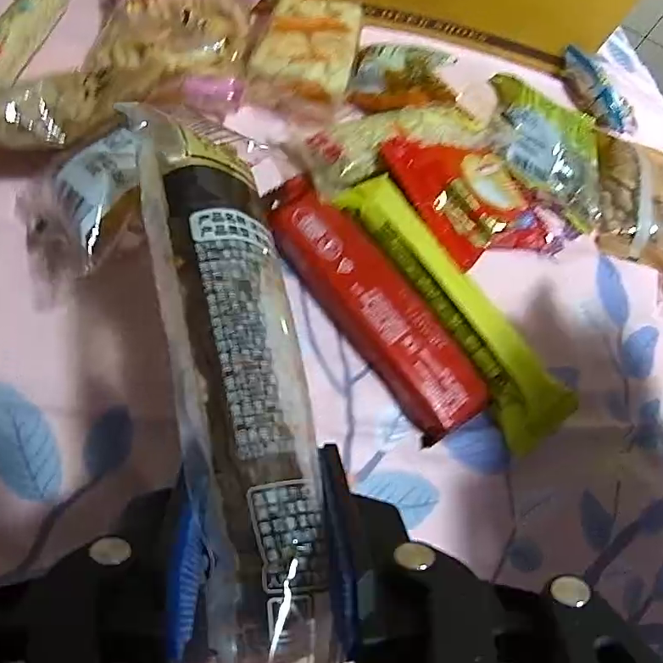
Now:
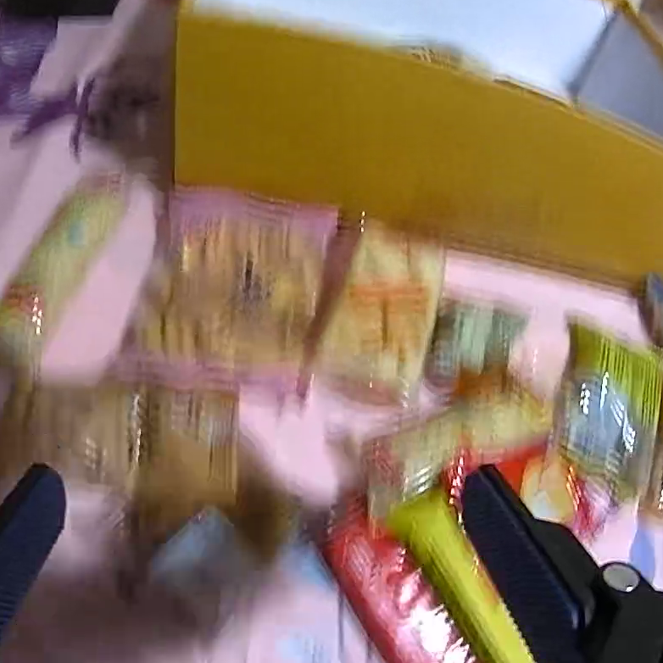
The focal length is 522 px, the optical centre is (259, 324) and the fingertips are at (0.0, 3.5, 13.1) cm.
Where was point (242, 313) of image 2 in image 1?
[180, 37]
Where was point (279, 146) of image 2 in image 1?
out of view
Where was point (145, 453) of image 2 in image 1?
[96, 97]
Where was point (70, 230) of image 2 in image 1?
[23, 5]
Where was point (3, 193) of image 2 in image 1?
out of view
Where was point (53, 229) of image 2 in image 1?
[9, 9]
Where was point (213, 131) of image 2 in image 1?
out of view
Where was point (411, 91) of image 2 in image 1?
out of view
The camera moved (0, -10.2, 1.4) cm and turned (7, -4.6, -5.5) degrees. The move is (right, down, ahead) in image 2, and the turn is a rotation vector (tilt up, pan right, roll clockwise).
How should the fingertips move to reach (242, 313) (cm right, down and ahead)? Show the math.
In image 1: (180, 37)
Lens distortion: too large to triangulate
Estimated depth ≈ 21.8 cm
Right of the camera = (x - centre x) * depth / focal length = (242 - 259) * 21.8 / 522 = -0.7 cm
Down from the camera = (y - centre y) * depth / focal length = (313 - 324) * 21.8 / 522 = -0.5 cm
From the fingertips = (right, down, depth) - fingertips = (-0.7, -0.5, 21.8) - (0.0, 3.5, 13.1) = (-0.7, -4.0, 8.7) cm
Would closing now pinch that exact spot? no
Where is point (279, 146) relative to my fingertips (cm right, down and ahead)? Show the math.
In image 1: out of view, so can't triangulate
Estimated depth ≈ 21.9 cm
Right of the camera ≈ 0.9 cm
Down from the camera ≈ -7.8 cm
From the fingertips = (right, down, depth) - fingertips = (0.9, -7.8, 21.9) - (0.0, 3.5, 13.1) = (0.9, -11.3, 8.8) cm
Would closing now pinch that exact spot? no
